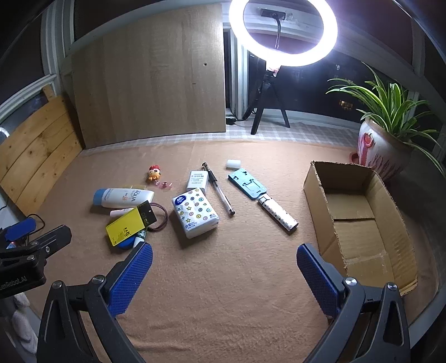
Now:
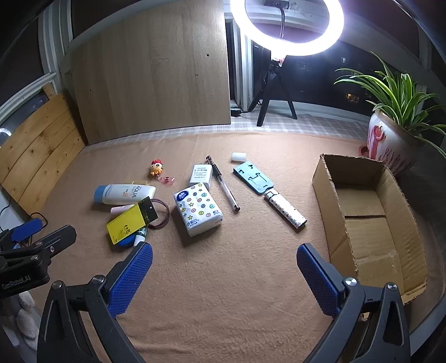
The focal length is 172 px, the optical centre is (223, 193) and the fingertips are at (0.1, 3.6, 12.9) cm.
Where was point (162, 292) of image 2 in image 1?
[162, 292]
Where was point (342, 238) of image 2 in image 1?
[330, 240]
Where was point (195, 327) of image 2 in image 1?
[194, 324]
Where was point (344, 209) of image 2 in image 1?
[333, 212]
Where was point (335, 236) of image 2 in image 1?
[325, 238]
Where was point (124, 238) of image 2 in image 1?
[124, 239]
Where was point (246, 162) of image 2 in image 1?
[240, 169]
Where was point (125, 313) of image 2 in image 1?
[125, 313]
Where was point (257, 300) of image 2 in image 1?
[253, 298]
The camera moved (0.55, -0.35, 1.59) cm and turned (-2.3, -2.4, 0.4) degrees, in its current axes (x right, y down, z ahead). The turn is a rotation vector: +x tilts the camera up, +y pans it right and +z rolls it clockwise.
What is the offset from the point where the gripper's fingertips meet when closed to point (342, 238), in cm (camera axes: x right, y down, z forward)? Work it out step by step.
In image 1: (330, 240)
Lens distortion: too large to triangulate
Depth by eye ≈ 17.1 cm
Right of the camera ≈ 14.7 cm
Down from the camera ≈ 5.6 cm
From the fingertips = (right, down, depth) - fingertips = (14.7, 5.6, 17.1) - (0.1, 3.6, 12.9) = (14.6, 2.0, 4.2) cm
Would the fingertips close on that exact spot? no
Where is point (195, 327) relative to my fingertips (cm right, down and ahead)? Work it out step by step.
In image 1: (194, 324)
Lens distortion: too large to triangulate
Depth by eye ≈ 16.2 cm
Right of the camera ≈ -3.5 cm
Down from the camera ≈ 16.4 cm
From the fingertips = (right, down, depth) - fingertips = (-3.5, 16.4, 16.2) - (0.1, 3.6, 12.9) = (-3.6, 12.8, 3.3) cm
Would the fingertips close on that exact spot? no
